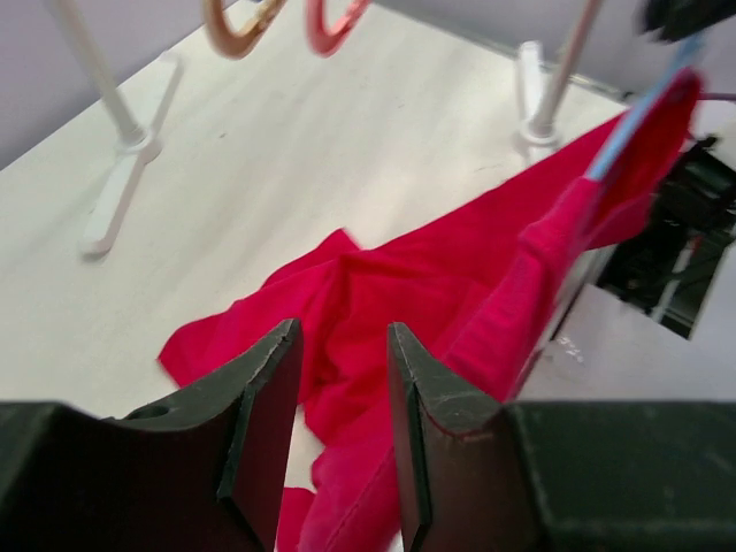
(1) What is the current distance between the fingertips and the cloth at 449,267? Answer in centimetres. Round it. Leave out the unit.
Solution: 35
